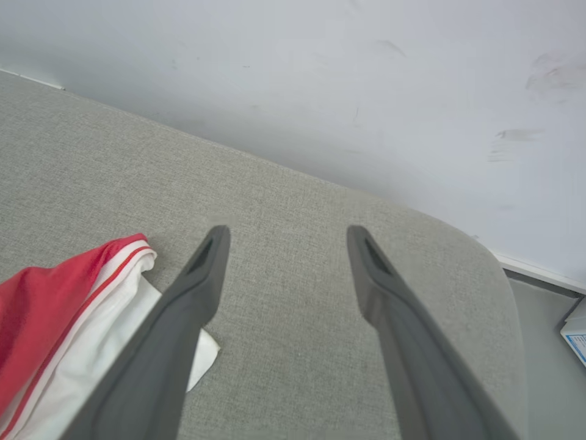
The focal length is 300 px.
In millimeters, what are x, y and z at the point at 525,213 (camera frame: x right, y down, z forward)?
(408, -11, 522)

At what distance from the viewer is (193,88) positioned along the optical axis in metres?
0.452

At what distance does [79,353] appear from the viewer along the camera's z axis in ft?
0.625

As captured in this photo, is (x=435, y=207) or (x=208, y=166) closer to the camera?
(x=208, y=166)

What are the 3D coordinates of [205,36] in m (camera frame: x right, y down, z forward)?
(-0.113, -0.236, 0.373)

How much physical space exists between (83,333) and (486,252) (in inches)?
15.74

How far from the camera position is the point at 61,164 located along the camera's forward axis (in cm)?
25.7

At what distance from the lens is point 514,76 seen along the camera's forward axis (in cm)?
32.9

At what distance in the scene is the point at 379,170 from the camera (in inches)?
20.22

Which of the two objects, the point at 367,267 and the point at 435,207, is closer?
the point at 367,267

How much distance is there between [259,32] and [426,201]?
0.402 meters

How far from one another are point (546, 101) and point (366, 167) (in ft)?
0.809

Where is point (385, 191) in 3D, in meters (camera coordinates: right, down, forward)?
(0.173, -0.054, 0.559)

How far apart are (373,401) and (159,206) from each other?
9.51 inches

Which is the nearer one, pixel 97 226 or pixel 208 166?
pixel 97 226

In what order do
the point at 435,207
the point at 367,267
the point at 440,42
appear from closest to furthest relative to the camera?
the point at 367,267, the point at 440,42, the point at 435,207

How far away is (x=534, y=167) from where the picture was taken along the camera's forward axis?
431 millimetres

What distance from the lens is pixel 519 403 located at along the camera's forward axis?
26.9 cm

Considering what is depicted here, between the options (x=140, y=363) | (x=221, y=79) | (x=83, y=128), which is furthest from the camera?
(x=221, y=79)

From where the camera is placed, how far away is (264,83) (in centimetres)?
41.6

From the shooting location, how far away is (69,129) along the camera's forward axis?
0.911 ft

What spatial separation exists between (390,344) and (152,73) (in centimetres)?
50.8

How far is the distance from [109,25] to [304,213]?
379 millimetres
